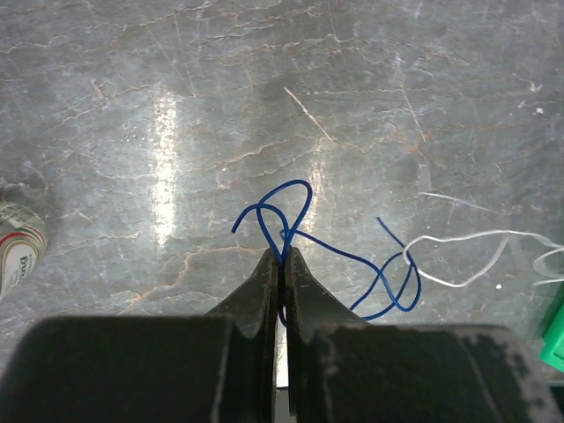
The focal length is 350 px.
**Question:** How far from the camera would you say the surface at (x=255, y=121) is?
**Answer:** 29.6 cm

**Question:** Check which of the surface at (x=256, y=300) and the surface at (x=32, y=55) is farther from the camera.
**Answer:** the surface at (x=32, y=55)

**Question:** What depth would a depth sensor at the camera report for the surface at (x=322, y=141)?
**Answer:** 31.2 cm

